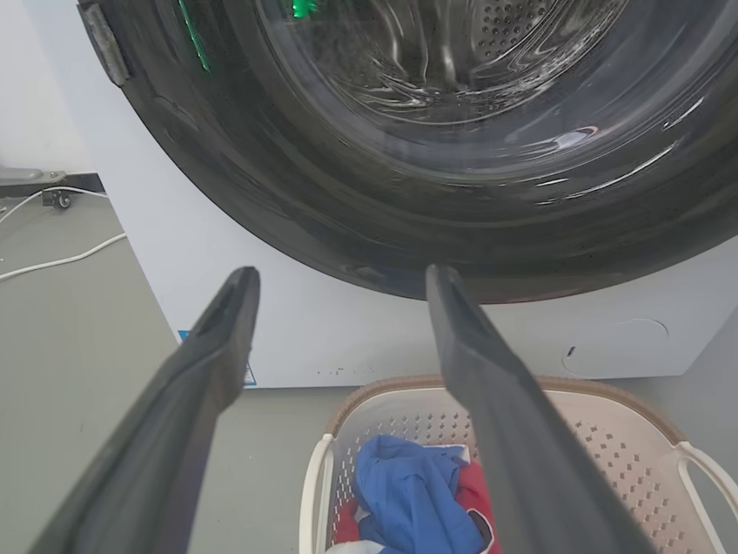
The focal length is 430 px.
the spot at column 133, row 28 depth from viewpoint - 0.234 m
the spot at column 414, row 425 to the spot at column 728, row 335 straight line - 0.517 m
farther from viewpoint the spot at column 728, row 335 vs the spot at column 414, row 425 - the spot at column 728, row 335
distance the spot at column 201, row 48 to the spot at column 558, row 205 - 0.272 m
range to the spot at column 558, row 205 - 0.324 m
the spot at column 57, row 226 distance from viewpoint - 0.914 m
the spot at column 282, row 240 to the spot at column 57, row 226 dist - 0.863 m
